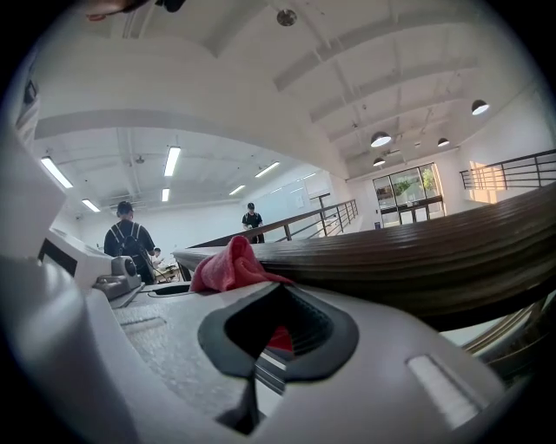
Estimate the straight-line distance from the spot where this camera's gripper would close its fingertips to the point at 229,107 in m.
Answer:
1.80

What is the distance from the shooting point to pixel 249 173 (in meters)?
5.87

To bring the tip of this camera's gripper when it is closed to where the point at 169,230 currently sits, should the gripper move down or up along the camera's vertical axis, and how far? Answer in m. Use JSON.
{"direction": "down", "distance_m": 0.465}

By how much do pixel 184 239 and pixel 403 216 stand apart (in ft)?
34.52

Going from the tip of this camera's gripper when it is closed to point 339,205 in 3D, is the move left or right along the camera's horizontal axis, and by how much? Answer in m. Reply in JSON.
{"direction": "right", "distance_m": 1.691}

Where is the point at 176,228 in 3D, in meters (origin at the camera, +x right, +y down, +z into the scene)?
(-4.612, 0.454, 4.817)

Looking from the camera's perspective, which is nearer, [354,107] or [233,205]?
[354,107]

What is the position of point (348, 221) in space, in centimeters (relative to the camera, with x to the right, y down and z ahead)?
(247.8, 12.8, 459.5)

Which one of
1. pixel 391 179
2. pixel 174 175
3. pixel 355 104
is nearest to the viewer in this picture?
pixel 355 104

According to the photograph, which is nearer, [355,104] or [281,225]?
[281,225]

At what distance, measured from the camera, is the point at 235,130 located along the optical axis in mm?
1277

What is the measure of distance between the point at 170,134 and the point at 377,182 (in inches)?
327.34

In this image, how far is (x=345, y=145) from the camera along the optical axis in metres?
4.84

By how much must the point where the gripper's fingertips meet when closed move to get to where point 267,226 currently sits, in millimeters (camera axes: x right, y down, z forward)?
(-162, 42, 1331)

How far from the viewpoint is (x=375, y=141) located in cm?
233.0

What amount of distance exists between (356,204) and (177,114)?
7.49m

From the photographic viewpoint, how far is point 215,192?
20.410 ft

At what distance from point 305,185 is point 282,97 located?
312.4 centimetres

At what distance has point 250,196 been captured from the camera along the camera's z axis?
6840 mm

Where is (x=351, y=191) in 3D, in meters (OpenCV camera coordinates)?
(3.710, -1.453, 6.518)

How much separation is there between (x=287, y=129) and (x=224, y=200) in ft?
18.07

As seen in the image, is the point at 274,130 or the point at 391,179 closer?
the point at 274,130

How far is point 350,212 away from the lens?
5.39m

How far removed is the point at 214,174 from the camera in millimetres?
5122

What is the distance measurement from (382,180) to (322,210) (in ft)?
18.03

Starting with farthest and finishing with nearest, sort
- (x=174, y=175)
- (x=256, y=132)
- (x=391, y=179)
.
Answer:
1. (x=391, y=179)
2. (x=174, y=175)
3. (x=256, y=132)

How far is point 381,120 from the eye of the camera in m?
3.06
